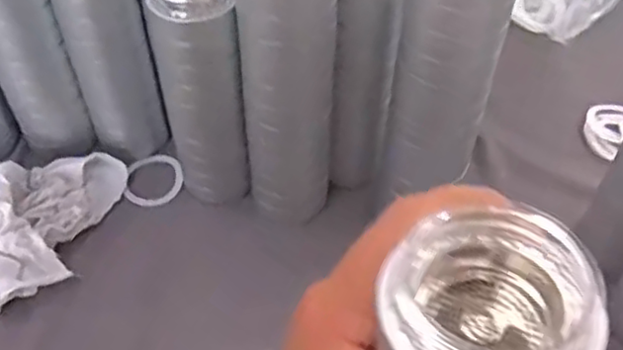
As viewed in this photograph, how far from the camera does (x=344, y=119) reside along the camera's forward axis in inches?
20.40

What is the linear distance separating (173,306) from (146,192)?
0.12 metres

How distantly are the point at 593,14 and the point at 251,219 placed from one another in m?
0.43

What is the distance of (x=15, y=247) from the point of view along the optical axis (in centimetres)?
51.1

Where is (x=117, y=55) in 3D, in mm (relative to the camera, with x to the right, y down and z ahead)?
(-153, -94, 523)

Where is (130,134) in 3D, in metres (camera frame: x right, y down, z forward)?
(-0.157, -0.035, 0.578)

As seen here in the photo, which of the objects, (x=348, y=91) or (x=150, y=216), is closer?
(x=348, y=91)

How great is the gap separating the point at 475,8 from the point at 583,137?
0.922ft

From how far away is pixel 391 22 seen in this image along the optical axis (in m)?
0.46

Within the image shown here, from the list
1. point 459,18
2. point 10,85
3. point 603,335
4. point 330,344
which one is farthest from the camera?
point 10,85

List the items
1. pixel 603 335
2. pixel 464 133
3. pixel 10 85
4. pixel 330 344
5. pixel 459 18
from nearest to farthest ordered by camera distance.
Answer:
pixel 603 335, pixel 330 344, pixel 459 18, pixel 464 133, pixel 10 85

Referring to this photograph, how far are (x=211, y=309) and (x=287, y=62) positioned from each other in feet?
0.65

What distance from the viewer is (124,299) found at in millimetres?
512

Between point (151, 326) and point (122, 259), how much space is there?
0.07m

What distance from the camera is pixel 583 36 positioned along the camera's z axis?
2.251 ft

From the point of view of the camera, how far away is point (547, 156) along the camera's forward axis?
0.59m

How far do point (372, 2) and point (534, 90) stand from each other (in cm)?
27.6

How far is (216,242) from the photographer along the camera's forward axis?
0.54m

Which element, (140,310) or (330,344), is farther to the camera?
(140,310)

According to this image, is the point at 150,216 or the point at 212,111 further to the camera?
the point at 150,216

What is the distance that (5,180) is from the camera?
523 mm

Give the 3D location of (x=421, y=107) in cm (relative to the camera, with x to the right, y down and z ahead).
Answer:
(7.6, -4.7, 46.3)

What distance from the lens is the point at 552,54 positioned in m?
0.68
